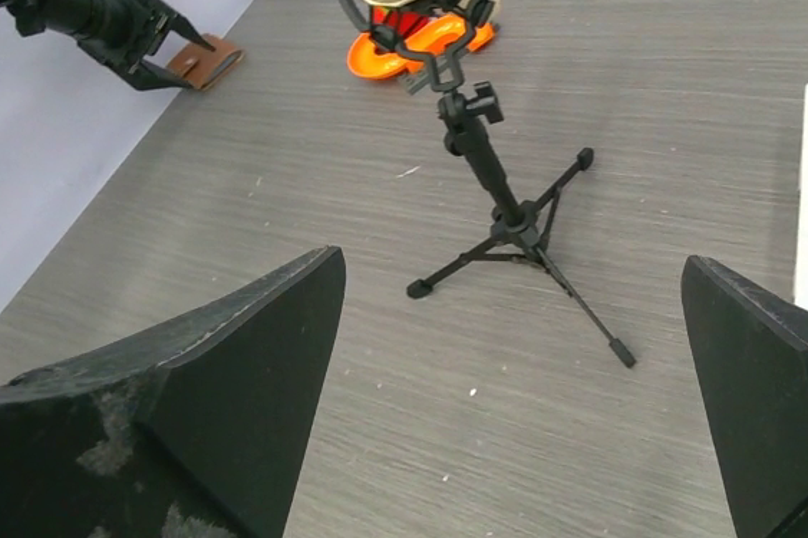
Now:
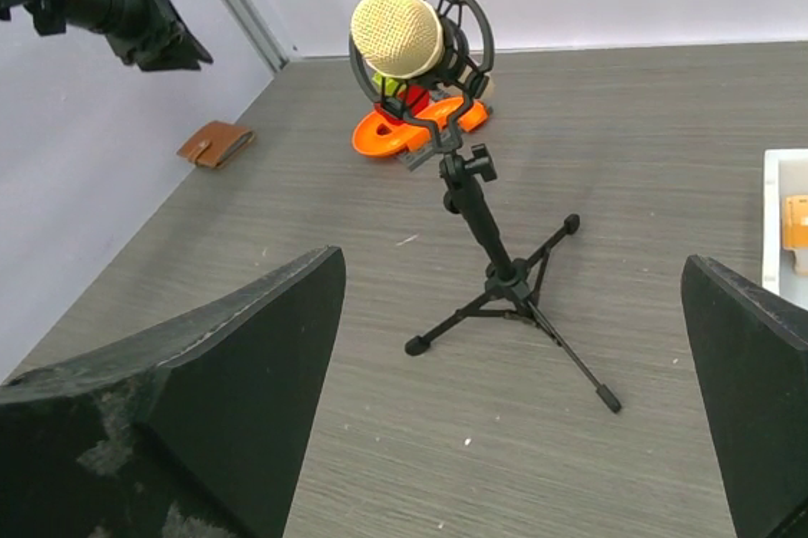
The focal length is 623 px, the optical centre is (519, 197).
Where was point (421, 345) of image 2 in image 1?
[423, 288]
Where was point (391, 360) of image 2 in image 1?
[392, 303]
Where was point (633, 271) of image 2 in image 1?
[651, 213]
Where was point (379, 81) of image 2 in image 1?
[367, 7]
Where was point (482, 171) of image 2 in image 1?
[487, 112]
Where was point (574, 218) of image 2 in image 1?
[588, 153]
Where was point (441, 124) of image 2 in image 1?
[439, 53]
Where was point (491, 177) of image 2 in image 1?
[497, 118]
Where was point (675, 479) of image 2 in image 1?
[691, 441]
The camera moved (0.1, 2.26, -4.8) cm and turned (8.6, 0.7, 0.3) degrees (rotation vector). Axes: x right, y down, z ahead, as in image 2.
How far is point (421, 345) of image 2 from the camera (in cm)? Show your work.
In image 1: (423, 288)
Lens distortion: small
Corrected for the turn = (423, 288) rotated by (-8.6, -0.7, -0.3) degrees = (412, 387)
Parallax in y = 387 − 345 = 42 px
Pixels from centre = 387 − 197 = 190 px
Depth = (focal length × move down − pixels from centre × move ahead) ÷ parallax = (623 × 2.26 − 190 × (-4.8)) ÷ 42 = (1407.98 − (-912)) ÷ 42 = 2319.98 ÷ 42 = 55.2 cm
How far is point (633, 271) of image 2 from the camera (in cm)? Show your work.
In image 1: (651, 213)
Lens distortion: small
Corrected for the turn = (651, 213) rotated by (-8.6, -0.7, -0.3) degrees = (645, 307)
Parallax in y = 307 − 271 = 36 px
Pixels from centre = 307 − 197 = 110 px
Depth = (focal length × move down − pixels from centre × move ahead) ÷ parallax = (623 × 2.26 − 110 × (-4.8)) ÷ 36 = (1407.98 − (-528)) ÷ 36 = 1935.98 ÷ 36 = 53.8 cm
